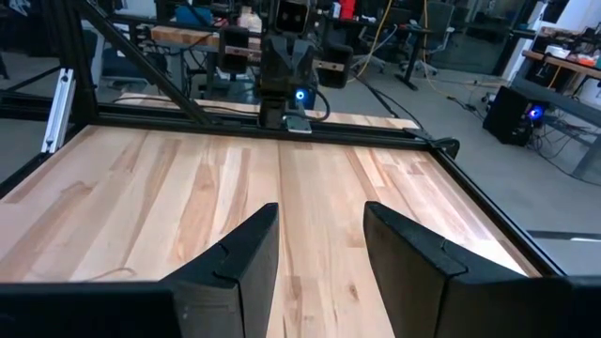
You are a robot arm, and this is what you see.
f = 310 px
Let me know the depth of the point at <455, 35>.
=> 491.9 cm
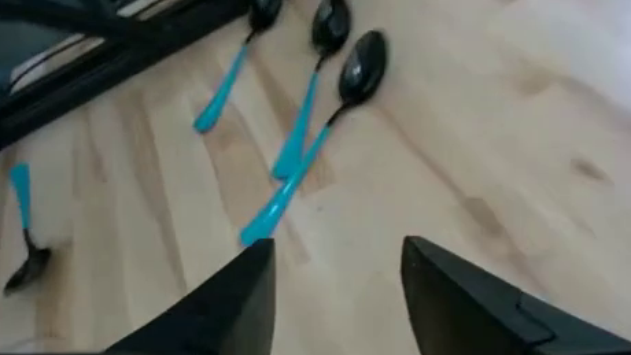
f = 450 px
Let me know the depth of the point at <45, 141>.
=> 48.2 cm
